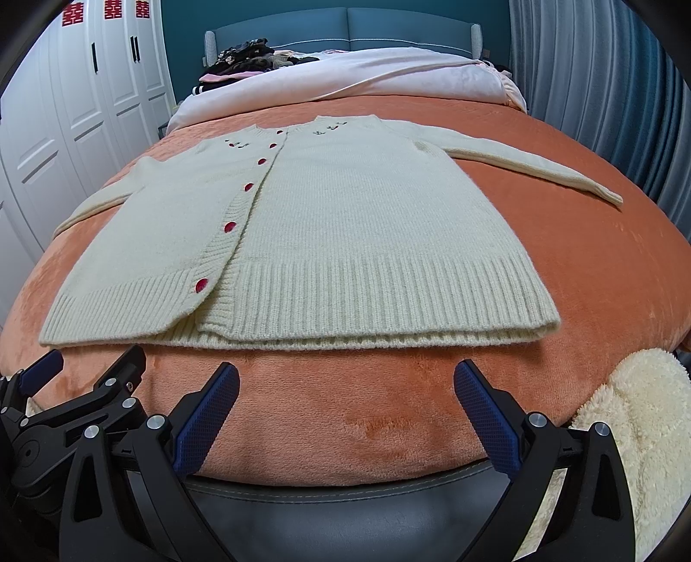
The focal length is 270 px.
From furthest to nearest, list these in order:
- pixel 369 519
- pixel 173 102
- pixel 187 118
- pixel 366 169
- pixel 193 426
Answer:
pixel 173 102 > pixel 187 118 > pixel 366 169 > pixel 369 519 > pixel 193 426

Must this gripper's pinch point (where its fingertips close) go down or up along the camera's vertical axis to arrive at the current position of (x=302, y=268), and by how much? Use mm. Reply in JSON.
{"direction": "up", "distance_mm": 52}

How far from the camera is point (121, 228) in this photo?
25.7cm

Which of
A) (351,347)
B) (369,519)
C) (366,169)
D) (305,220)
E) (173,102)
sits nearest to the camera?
(369,519)

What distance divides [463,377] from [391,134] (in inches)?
15.16

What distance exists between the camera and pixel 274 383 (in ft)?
0.435

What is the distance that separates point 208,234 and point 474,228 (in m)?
0.227

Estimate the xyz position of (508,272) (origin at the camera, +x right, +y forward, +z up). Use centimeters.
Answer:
(10.7, 15.3, 1.3)

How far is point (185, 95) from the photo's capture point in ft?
4.356

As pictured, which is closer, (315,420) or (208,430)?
(208,430)

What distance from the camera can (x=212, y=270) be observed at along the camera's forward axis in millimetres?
180

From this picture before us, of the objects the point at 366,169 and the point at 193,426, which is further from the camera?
the point at 366,169

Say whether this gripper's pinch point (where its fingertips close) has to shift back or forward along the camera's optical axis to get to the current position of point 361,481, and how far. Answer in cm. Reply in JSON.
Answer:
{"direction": "back", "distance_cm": 2.4}

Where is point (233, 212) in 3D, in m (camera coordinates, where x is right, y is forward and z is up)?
(-0.109, 0.237, 0.077)

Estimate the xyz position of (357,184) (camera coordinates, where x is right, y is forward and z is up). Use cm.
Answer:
(1.1, 25.2, 10.6)

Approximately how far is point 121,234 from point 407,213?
0.339 metres

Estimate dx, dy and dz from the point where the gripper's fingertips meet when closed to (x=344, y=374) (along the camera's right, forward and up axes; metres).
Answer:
(-0.002, 0.006, -0.007)

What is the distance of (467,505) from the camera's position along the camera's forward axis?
87 millimetres

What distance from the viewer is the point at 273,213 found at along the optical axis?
22.6 cm

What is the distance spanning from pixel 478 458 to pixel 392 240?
15.2cm

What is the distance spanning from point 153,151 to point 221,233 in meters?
0.731

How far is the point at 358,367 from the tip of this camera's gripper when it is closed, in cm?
1.0

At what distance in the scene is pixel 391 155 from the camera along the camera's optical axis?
0.985 feet

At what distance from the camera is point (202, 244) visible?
20.7cm

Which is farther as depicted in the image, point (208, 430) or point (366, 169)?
point (366, 169)

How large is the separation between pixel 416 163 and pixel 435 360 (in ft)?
0.782

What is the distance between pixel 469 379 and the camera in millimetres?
94
